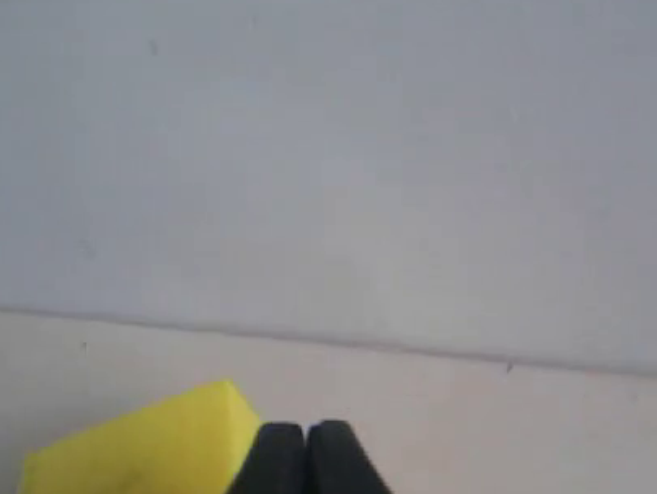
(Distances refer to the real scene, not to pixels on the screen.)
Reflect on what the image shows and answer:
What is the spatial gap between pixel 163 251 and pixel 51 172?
47 mm

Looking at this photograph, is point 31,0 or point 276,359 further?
point 276,359

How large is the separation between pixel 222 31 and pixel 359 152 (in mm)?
48

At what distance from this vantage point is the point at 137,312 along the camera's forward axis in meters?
0.330

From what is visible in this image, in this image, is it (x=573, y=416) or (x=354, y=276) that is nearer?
(x=573, y=416)

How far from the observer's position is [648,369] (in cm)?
23.6

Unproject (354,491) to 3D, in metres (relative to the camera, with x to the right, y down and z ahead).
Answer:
(0.003, 0.029, 0.094)

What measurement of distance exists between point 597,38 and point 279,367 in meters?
0.166

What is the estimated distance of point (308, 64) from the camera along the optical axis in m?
0.202

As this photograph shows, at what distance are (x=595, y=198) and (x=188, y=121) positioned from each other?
113mm

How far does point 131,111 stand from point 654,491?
177 millimetres

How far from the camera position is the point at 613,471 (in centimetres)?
21.5

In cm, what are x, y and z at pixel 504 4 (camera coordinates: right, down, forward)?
(3.7, -5.1, 17.3)

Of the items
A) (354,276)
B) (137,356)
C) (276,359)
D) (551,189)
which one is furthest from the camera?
(137,356)

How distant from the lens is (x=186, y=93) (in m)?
0.224

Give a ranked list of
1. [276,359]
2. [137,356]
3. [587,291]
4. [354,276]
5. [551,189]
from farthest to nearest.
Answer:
1. [137,356]
2. [276,359]
3. [354,276]
4. [587,291]
5. [551,189]

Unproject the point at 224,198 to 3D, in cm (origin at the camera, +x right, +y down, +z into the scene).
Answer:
(-3.3, -1.5, 25.3)

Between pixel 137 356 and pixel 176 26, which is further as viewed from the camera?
pixel 137 356

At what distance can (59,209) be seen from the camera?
291mm

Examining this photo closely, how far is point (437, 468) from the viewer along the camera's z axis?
0.236 meters

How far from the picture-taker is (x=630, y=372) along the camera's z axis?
0.238 m

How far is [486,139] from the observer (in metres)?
0.201

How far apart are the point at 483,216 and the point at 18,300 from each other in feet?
0.763
